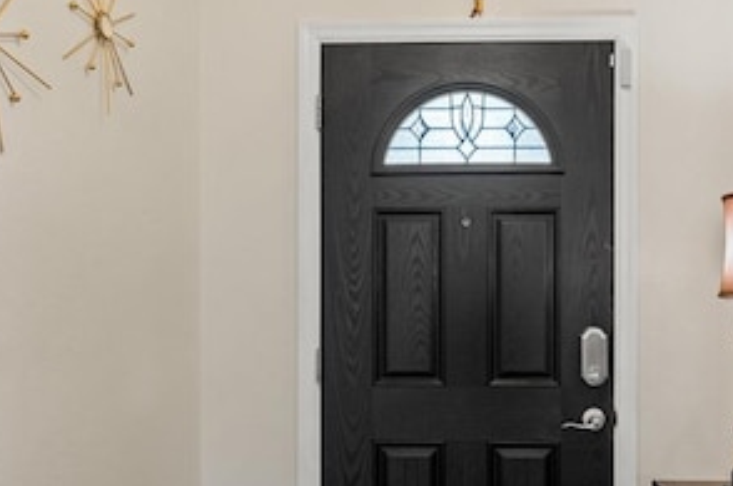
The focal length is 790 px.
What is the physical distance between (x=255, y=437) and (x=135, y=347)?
0.60m

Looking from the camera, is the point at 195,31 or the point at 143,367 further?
the point at 195,31

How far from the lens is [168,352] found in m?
2.38

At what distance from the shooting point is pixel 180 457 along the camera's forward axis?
2.45 m

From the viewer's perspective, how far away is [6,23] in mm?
1659

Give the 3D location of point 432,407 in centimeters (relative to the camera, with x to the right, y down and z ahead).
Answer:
(22, 53, 249)

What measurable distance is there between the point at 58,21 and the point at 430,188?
1.14 meters

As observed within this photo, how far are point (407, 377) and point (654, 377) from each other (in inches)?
31.1

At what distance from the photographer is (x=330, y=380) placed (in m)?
2.55

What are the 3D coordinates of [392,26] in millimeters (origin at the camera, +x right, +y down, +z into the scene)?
(96, -686, 2587)

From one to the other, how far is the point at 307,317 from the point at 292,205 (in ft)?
1.20

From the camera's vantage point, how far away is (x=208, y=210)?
2664 millimetres

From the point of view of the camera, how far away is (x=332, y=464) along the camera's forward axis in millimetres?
2528

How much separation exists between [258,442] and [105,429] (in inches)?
27.2

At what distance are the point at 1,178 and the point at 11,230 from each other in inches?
4.0

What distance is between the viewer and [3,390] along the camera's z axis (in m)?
1.59

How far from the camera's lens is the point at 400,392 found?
251cm

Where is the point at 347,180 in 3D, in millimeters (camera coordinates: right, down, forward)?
(-49, -194, 2584)

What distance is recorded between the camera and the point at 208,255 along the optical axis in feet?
8.70
